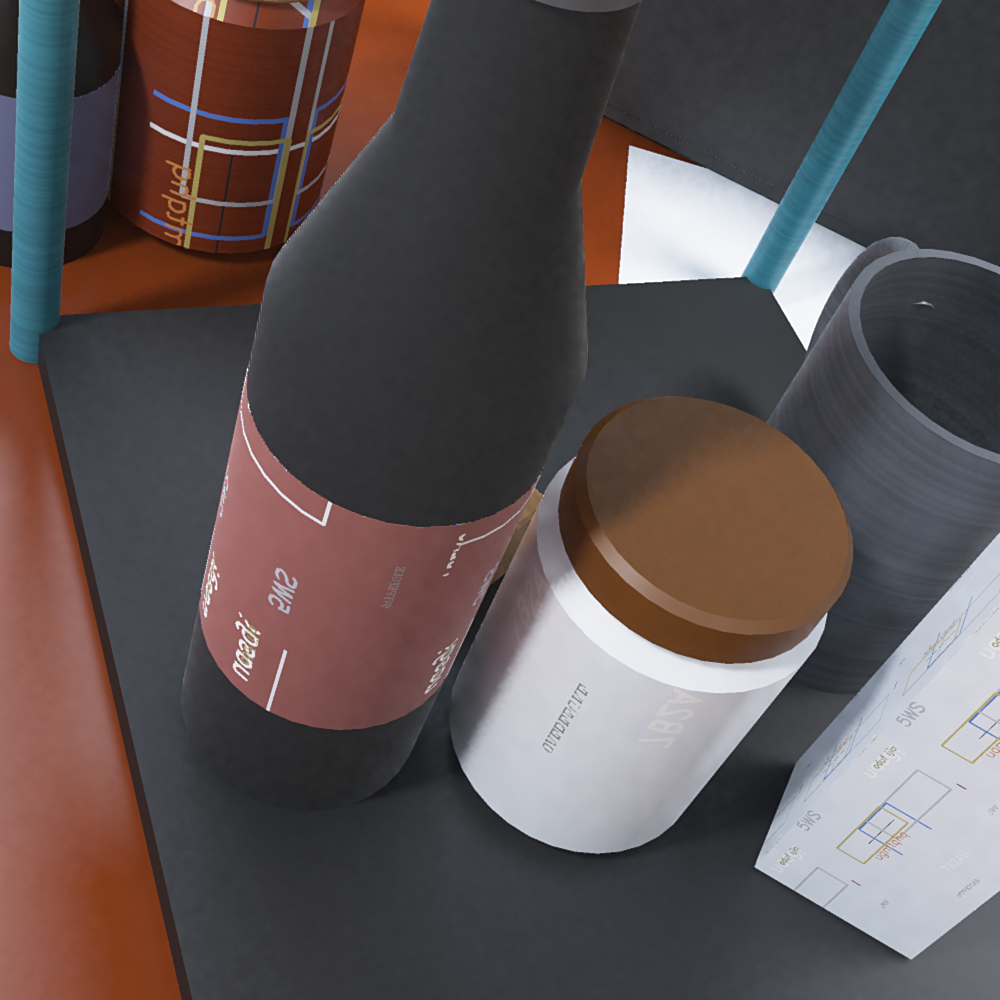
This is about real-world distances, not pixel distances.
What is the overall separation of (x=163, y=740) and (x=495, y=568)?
0.340 ft

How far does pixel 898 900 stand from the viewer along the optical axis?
360 mm

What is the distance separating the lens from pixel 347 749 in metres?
0.33

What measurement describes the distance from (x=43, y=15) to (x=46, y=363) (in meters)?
0.11

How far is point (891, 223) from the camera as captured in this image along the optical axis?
560 mm

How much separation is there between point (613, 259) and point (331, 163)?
106 millimetres

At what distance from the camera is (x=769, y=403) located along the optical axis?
487 mm

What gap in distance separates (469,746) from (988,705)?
0.401ft

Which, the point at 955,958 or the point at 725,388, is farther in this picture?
the point at 725,388

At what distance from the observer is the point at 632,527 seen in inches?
11.73

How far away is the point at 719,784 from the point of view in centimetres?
39.1

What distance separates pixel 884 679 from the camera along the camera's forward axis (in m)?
0.35

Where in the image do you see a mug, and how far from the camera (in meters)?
(893, 451), 0.352 meters

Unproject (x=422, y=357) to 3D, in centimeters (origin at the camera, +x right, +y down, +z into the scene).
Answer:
(-1.3, -2.3, 24.1)

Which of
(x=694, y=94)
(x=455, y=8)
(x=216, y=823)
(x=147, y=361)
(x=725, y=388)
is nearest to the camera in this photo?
(x=455, y=8)

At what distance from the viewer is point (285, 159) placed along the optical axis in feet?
1.48

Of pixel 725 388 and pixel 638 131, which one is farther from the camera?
pixel 638 131

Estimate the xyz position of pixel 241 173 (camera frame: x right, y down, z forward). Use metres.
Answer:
(-0.078, -0.098, 0.447)
